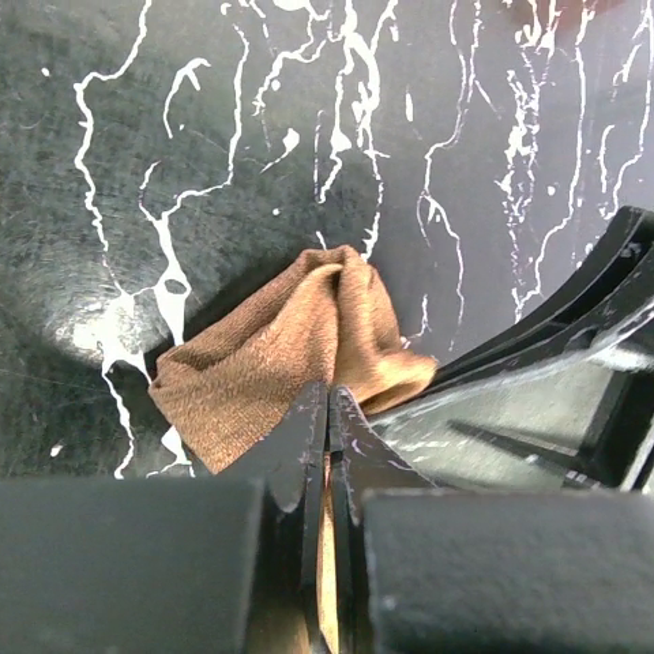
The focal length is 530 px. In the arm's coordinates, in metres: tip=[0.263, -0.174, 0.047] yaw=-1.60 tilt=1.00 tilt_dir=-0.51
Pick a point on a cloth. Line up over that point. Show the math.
Cloth: pixel (319, 323)
Going straight down, the gripper lands at: (331, 400)
Error right in the picture ≈ 0.003 m
Error up in the picture ≈ 0.021 m
Picture right, in the arm's axes = (cos(yaw), sin(yaw)) = (cos(-1.60), sin(-1.60)) = (-0.029, -1.000)
Picture up, in the arm's axes = (-sin(yaw), cos(yaw)) = (1.000, -0.029)
Move = error right × picture right + error up × picture up = 0.003 × (-0.029, -1.000) + 0.021 × (1.000, -0.029) = (0.021, -0.004) m
Goal = tip + move = (0.263, -0.174) + (0.021, -0.004) = (0.284, -0.178) m
Distance to move = √(0.021² + (-0.004)²) = 0.021 m
Lined up already (within 0.02 m)? 0.021 ≥ 0.02, so no
